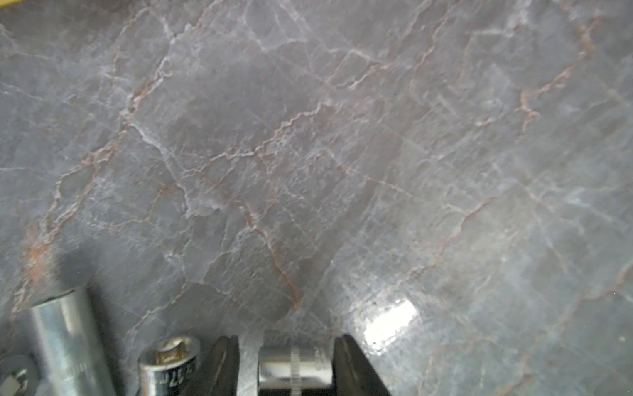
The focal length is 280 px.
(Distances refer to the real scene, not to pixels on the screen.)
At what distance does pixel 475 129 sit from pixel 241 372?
0.12 m

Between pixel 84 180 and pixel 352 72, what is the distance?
0.359 feet

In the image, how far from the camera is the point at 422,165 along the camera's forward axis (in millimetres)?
110

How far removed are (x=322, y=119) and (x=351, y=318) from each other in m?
0.07

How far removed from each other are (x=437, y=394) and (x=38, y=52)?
0.643 feet

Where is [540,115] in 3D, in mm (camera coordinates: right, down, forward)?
(83, -29, 114)

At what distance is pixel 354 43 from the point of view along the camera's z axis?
105mm

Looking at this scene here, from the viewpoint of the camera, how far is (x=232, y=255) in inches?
4.12

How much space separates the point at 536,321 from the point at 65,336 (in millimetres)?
171

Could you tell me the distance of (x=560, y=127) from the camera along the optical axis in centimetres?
11.5

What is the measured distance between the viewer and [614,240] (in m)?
0.12

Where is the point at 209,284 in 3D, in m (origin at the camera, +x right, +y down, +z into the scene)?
(-0.042, 0.031, 0.104)

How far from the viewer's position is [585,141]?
116 millimetres

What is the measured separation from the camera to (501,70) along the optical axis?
0.11 meters

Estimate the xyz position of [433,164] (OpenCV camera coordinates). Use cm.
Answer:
(4.3, -1.2, 11.1)

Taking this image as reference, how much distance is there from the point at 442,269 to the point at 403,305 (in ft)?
0.06

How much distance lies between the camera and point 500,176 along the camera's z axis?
114 millimetres

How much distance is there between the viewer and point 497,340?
0.12 meters
